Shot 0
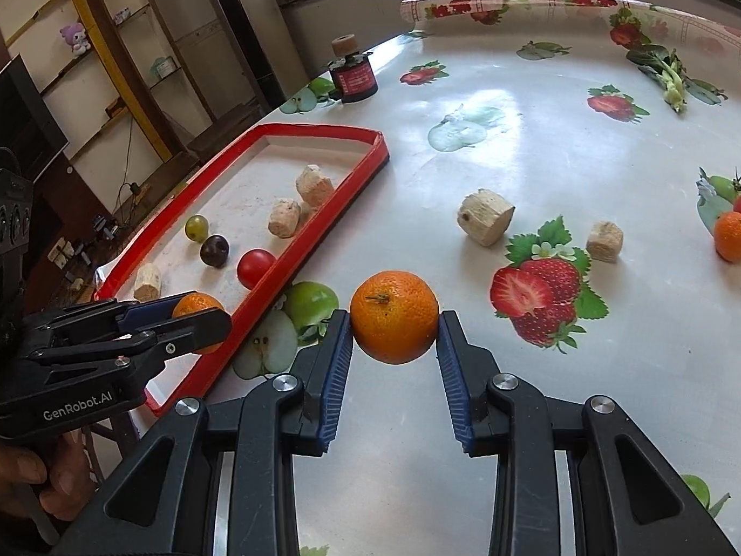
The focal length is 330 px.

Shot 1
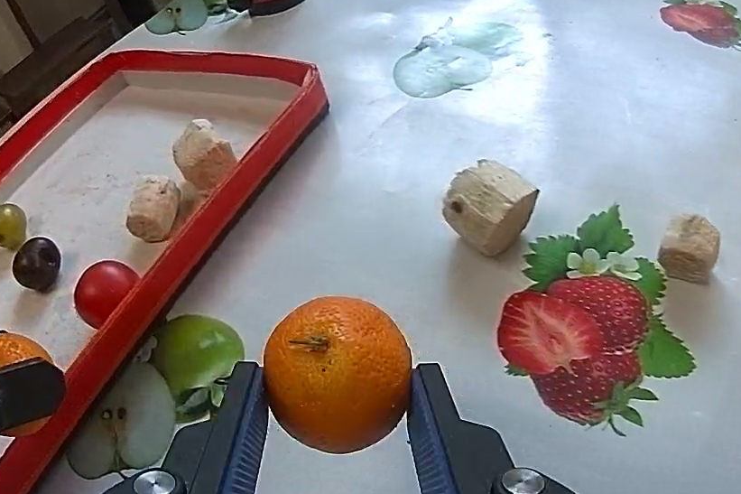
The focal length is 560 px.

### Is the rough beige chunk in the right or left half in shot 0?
right

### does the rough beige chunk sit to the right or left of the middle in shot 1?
right

